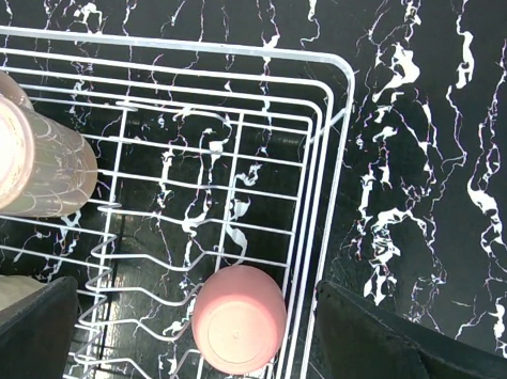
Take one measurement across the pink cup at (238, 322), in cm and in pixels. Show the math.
True span: about 7.8 cm
Edges: (222, 371), (256, 269)
Span in pixels = sqrt((256 - 222)^2 + (371 - 269)^2) = 108 px
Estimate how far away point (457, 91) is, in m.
0.377
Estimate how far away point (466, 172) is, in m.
0.373
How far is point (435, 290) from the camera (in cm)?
37.4
